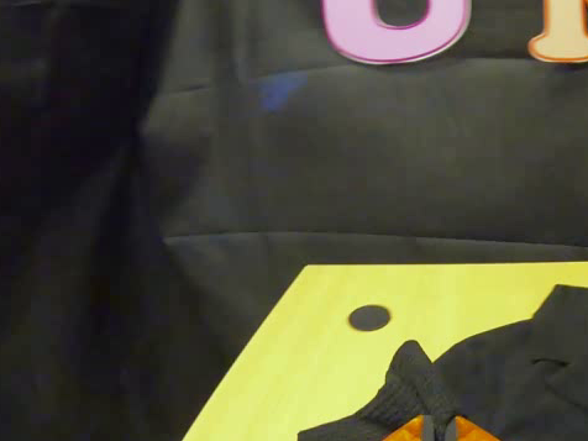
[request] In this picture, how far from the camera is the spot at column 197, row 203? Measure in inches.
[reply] The spot at column 197, row 203 sits about 32.3in away.
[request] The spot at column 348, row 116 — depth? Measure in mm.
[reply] Looks like 637mm.
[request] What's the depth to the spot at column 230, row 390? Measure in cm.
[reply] I'd estimate 34.7cm.
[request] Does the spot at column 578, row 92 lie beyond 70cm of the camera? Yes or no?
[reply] no
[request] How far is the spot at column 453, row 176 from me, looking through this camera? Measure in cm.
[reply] 57.9cm or so.
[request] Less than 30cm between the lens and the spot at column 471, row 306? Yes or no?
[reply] no
